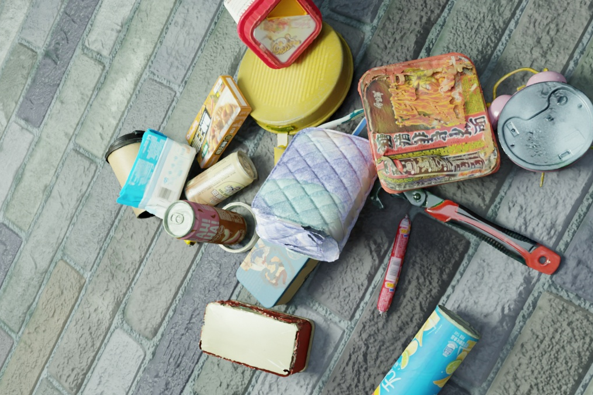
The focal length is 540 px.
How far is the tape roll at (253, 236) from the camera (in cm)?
90.3
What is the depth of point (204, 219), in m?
0.80
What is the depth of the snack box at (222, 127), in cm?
90.4
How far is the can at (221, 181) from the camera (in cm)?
90.2
